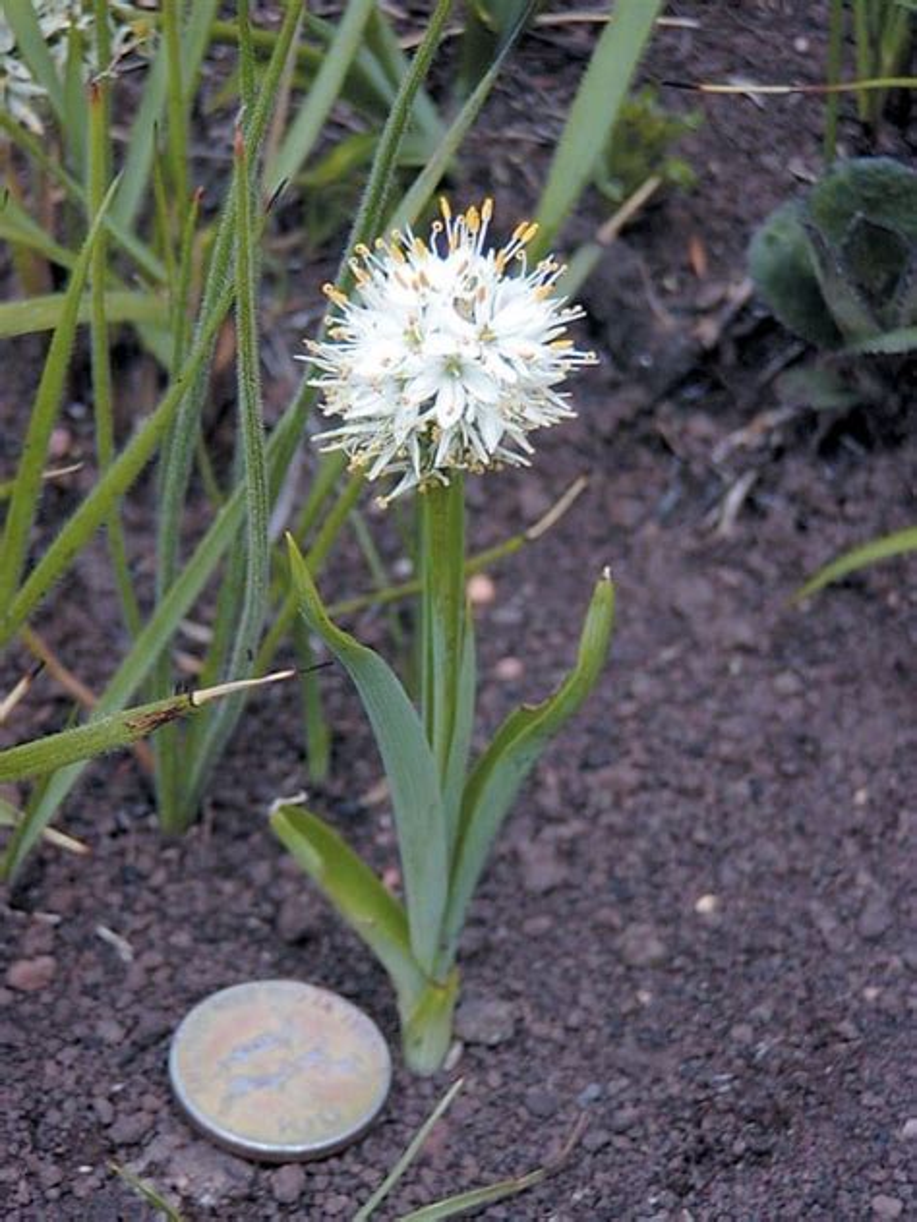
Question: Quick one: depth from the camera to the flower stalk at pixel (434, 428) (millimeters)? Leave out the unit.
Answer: 265

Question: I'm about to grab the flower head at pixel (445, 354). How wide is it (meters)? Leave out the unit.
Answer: 0.030

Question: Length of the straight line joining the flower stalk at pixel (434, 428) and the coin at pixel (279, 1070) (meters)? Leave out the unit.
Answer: 0.092

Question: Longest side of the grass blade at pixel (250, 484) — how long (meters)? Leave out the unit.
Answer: 0.079

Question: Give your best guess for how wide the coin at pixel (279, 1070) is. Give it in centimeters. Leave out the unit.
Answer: 2.2

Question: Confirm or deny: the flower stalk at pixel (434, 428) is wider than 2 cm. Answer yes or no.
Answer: Yes

